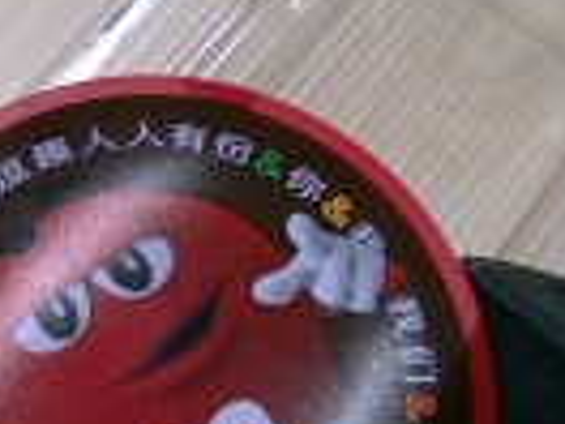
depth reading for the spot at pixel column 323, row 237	0.085m
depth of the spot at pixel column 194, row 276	0.082m
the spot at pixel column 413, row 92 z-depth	0.351m
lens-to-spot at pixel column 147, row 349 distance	0.080m
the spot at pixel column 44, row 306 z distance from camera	0.080m
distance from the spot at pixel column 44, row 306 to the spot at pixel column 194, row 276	0.013m
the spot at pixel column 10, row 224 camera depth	0.081m
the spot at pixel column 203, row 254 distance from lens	0.083m
